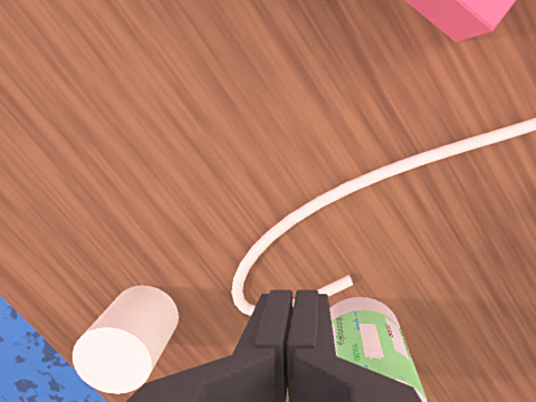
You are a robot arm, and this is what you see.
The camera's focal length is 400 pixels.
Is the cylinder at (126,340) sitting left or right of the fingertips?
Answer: left
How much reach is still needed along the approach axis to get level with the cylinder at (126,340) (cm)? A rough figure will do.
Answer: 7
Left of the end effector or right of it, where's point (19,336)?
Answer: left
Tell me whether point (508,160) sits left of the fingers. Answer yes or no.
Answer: No.
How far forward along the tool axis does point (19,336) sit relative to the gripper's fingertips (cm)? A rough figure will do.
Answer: 11
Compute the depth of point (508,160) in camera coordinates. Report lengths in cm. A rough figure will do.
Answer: 23
